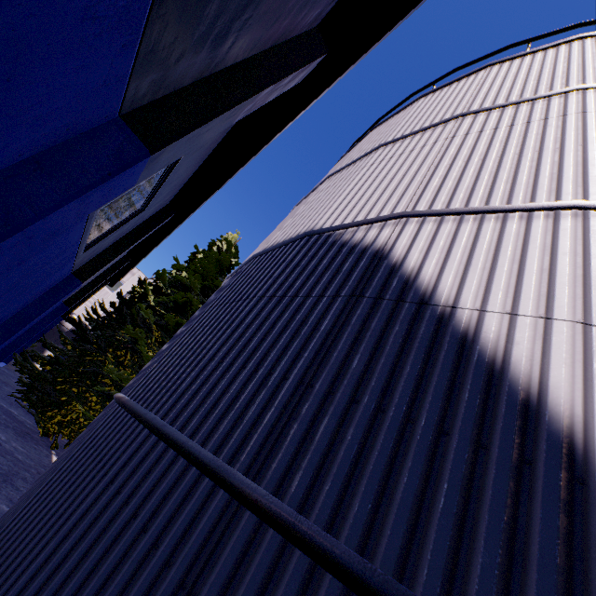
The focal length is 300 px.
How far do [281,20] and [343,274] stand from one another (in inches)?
168

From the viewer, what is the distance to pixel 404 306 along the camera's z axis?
2.44m

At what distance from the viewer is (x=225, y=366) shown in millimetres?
2939

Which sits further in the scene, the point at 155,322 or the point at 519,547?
the point at 155,322

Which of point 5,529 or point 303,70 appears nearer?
point 5,529

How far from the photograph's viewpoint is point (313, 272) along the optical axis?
3.50 metres

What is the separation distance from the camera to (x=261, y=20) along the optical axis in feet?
13.2

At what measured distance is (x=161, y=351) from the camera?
5.16m

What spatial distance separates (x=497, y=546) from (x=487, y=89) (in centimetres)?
709

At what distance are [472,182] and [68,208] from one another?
14.8 feet

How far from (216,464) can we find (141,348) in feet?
43.3

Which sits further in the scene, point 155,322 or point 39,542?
point 155,322

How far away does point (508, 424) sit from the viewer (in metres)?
1.58

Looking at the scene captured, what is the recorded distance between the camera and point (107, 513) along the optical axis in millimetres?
2250

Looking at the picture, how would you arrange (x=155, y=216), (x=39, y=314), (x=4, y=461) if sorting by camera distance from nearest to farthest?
(x=4, y=461)
(x=39, y=314)
(x=155, y=216)

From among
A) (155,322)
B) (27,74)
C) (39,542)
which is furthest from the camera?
(155,322)

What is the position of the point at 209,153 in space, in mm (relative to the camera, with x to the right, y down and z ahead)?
(-2981, -4905, 10094)

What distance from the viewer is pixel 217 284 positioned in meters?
17.7

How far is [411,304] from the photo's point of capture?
244 centimetres

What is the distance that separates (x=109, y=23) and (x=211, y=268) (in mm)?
15685

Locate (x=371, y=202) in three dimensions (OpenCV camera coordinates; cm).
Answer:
(103, -135, 421)

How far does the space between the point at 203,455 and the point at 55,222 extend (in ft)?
10.1

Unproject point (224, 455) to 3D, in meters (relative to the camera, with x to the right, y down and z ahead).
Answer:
(-0.52, 1.12, 2.11)
